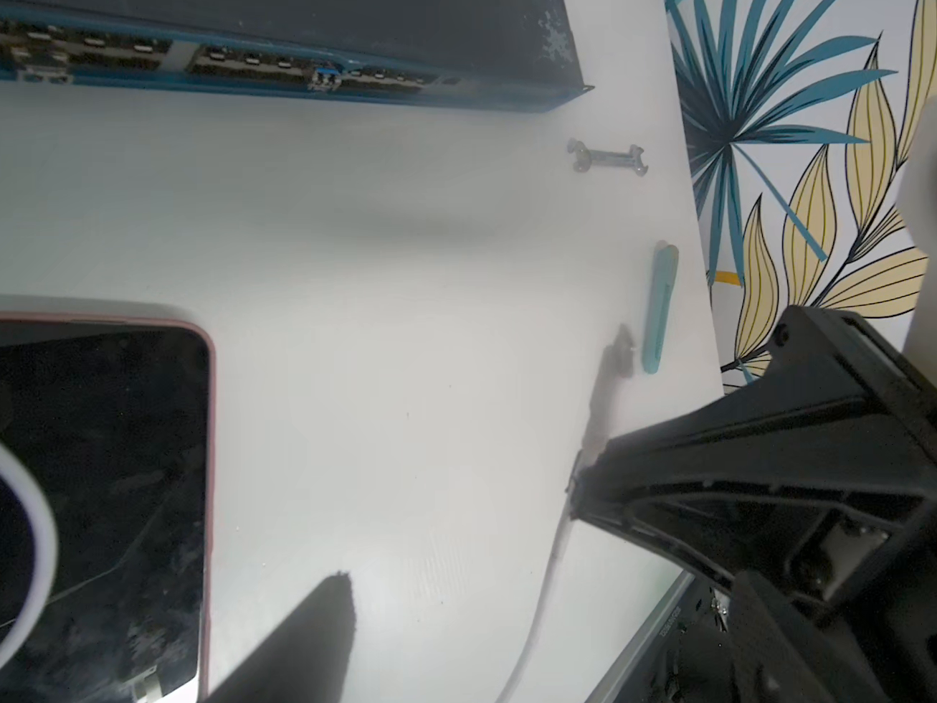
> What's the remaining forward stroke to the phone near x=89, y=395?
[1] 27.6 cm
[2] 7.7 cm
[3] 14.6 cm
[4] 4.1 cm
2
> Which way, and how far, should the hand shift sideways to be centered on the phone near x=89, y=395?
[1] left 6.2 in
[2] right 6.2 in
1
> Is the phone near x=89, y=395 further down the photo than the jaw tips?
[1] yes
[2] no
2
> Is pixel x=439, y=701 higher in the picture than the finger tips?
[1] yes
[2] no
2
